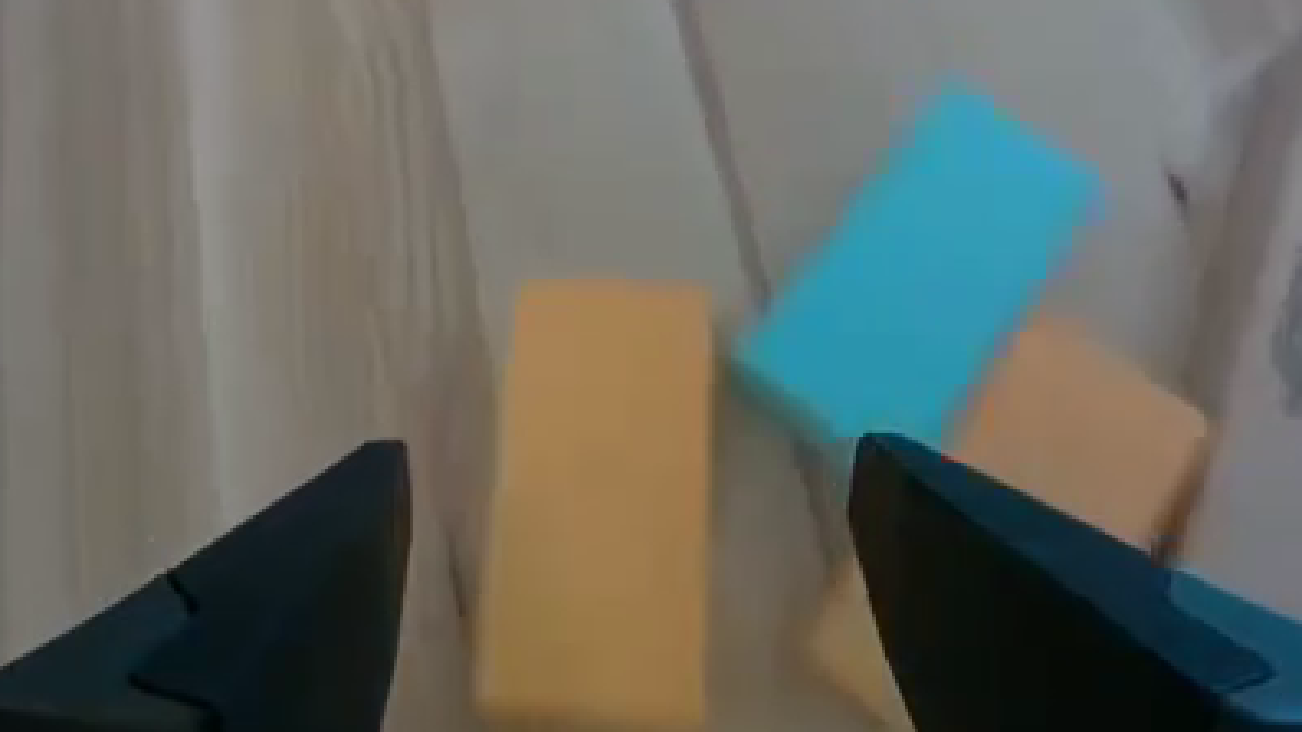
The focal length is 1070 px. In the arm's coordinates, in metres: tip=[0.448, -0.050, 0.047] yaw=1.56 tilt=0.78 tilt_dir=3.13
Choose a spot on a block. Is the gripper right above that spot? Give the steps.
Block: pixel (598, 553)
Spot straight below the gripper: (607, 560)
Error right in the picture ≈ -0.001 m
Error up in the picture ≈ 0.001 m
Picture right, in the arm's axes = (cos(yaw), sin(yaw)) = (cos(1.56), sin(1.56)) = (0.011, 1.000)
Picture up, in the arm's axes = (-sin(yaw), cos(yaw)) = (-1.000, 0.011)
Move = error right × picture right + error up × picture up = -0.001 × (0.011, 1.000) + 0.001 × (-1.000, 0.011) = (-0.001, -0.001) m
New position = tip + move = (0.448, -0.050) + (-0.001, -0.001) = (0.447, -0.051) m
Distance to move = √((-0.001)² + (-0.001)²) = 0.001 m
Lined up (within 0.02 m)? 0.001 < 0.02, so yes
